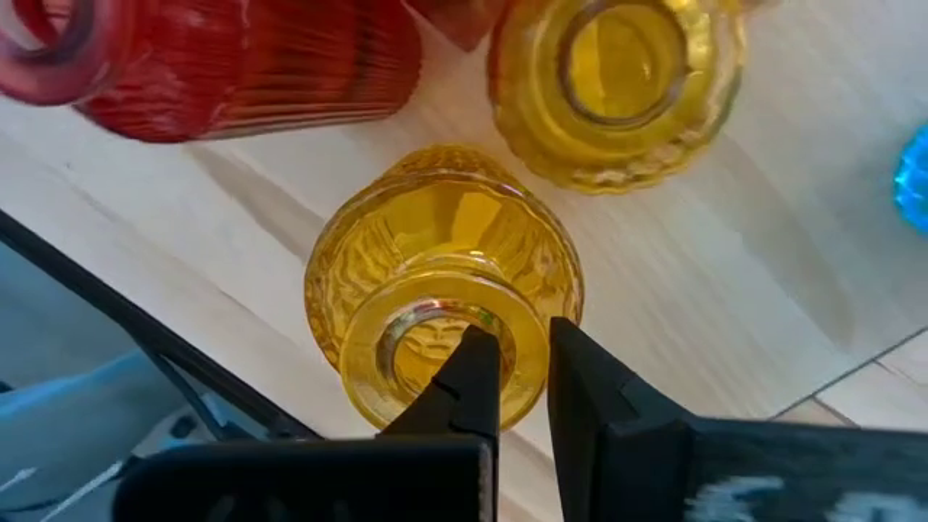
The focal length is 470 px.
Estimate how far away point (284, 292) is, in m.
0.288
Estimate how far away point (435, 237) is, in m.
0.109
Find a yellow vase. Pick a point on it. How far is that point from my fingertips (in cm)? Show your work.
Where the fingertips would meet: pixel (518, 342), depth ~ 10.9 cm
Yellow vase: pixel (445, 255), depth ~ 10.6 cm
Ahead = object depth - fingertip depth = 10.6 - 10.9 = -0.3 cm
Right of the fingertips ~ -1.7 cm
Down from the fingertips ~ -2.0 cm
Distance = sqrt(ahead**2 + right**2 + down**2) = sqrt((-0.3)**2 + (-1.7)**2 + (-2.0)**2) = 2.6 cm
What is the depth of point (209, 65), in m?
0.084
